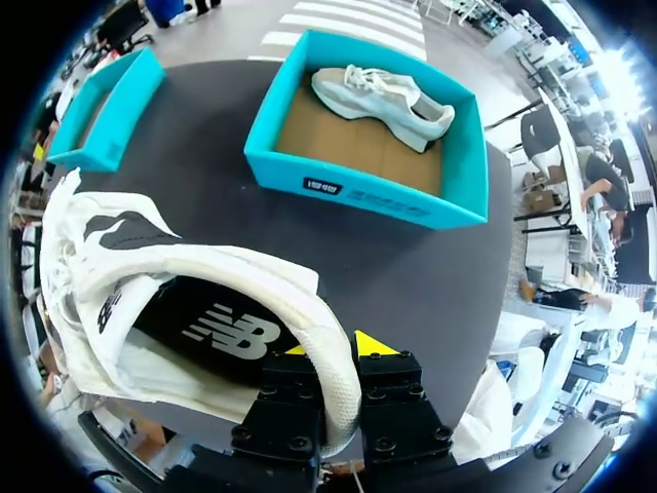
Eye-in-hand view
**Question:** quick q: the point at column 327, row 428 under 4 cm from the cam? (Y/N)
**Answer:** N

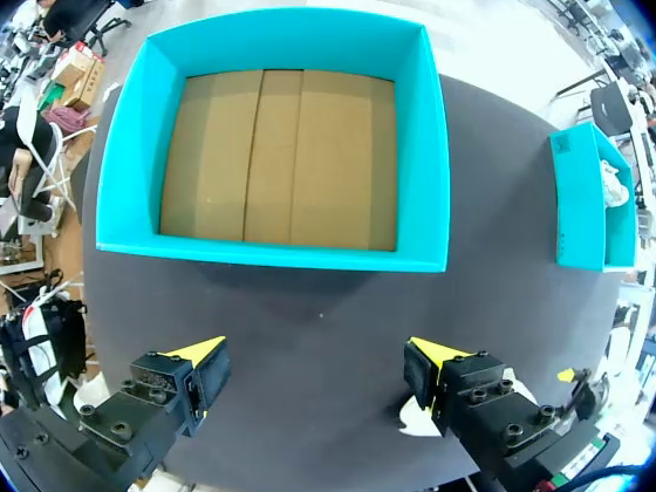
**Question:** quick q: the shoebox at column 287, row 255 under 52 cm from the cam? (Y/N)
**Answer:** Y

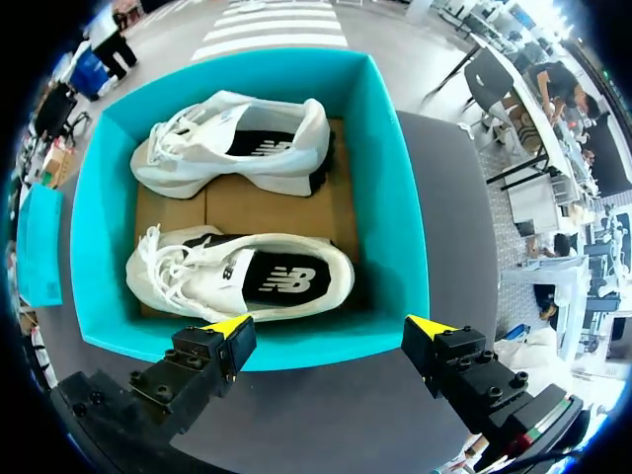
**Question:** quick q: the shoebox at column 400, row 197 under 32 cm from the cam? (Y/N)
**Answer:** Y

